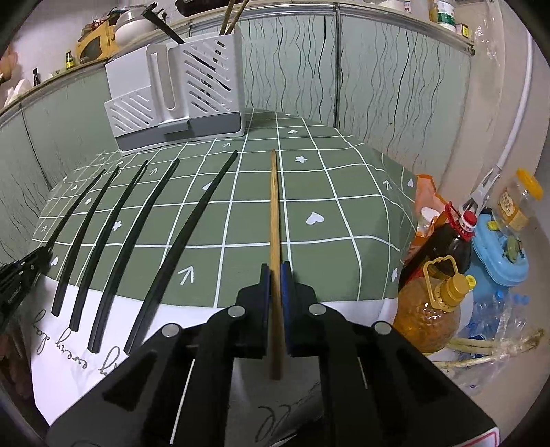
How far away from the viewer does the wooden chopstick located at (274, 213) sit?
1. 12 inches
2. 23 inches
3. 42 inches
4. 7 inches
4

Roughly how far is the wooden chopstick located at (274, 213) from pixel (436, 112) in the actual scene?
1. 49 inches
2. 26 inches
2

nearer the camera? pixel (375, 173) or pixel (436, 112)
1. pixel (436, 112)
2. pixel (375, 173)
2

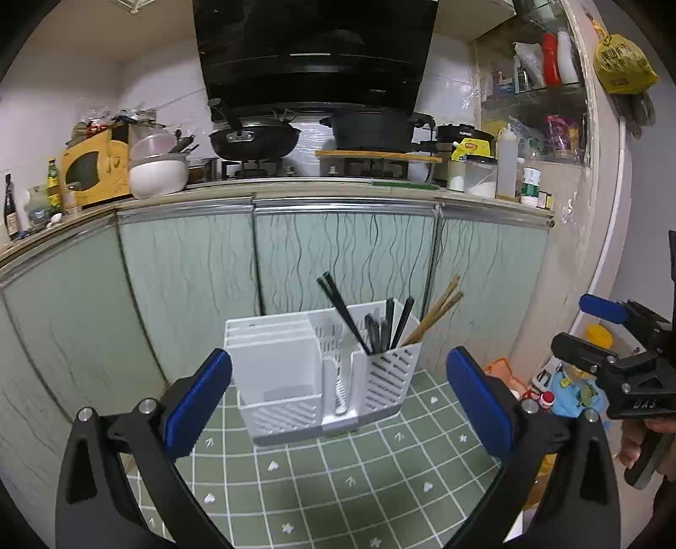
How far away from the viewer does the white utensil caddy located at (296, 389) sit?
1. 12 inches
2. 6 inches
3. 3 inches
1

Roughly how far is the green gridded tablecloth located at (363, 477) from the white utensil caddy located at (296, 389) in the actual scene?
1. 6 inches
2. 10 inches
1

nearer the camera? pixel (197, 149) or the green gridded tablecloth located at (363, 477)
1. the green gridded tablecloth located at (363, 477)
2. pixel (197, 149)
1

